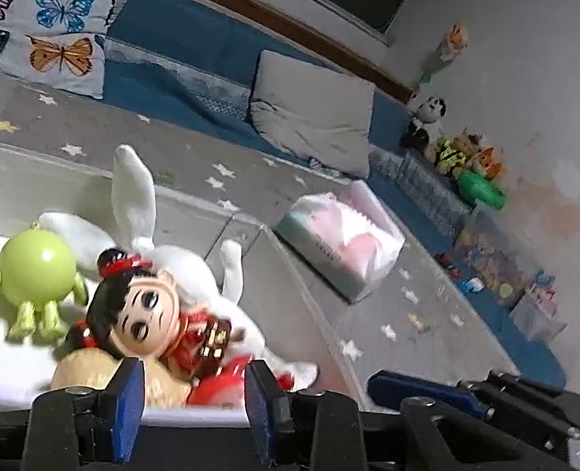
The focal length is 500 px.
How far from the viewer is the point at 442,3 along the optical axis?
2.791 meters

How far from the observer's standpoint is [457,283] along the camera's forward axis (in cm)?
181.9

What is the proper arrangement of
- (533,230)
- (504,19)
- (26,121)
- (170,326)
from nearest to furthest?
(170,326) < (26,121) < (533,230) < (504,19)

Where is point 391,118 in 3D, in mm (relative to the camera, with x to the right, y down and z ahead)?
(557, -615, 2587)

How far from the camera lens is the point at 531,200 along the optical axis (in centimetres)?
220.0

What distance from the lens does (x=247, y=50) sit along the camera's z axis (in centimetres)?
204.8

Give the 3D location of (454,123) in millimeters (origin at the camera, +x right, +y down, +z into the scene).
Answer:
(923, -609, 2614)

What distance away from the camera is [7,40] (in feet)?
4.126

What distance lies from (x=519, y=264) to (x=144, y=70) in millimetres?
1691

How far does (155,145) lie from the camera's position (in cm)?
58.2

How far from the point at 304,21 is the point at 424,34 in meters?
0.782

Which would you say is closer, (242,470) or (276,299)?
(242,470)

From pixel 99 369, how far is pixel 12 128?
336mm

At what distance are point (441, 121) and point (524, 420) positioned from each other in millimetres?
2663

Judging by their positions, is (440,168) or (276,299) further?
(440,168)

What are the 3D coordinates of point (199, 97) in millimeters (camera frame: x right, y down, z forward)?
(-362, -576, 1999)

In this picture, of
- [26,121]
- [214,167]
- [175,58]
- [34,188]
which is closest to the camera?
[34,188]

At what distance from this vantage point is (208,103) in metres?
2.020

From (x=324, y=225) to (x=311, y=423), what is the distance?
1.424ft

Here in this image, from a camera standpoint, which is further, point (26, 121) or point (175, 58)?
point (175, 58)

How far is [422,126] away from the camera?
8.636ft

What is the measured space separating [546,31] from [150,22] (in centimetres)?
195.5

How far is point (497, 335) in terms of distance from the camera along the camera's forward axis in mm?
1713
